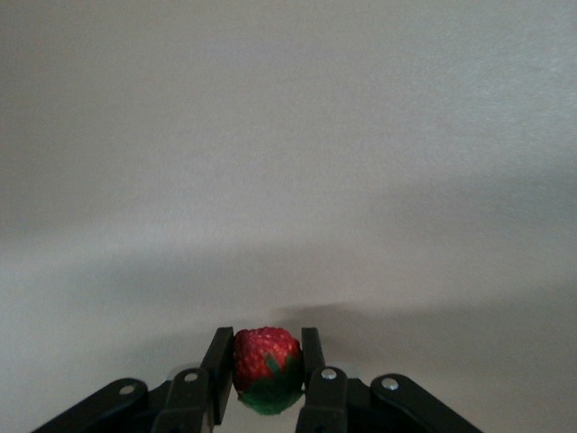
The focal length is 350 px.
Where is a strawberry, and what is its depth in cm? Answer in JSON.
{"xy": [269, 372], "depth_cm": 12.9}
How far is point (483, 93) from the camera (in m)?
0.162
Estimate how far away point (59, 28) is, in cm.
19.8
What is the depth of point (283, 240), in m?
0.183
